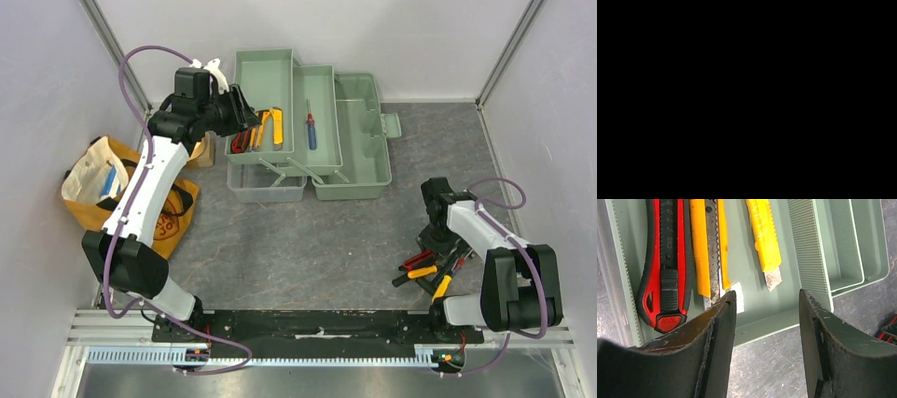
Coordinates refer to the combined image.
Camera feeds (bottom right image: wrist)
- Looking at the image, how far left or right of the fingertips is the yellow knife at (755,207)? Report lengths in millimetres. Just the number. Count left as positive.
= 12
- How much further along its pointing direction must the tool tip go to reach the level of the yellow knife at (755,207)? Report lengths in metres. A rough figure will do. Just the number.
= 0.11
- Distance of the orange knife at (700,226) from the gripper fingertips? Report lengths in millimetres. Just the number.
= 94
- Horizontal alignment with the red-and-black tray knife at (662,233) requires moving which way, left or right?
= left
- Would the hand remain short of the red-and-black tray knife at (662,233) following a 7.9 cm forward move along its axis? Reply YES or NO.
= NO
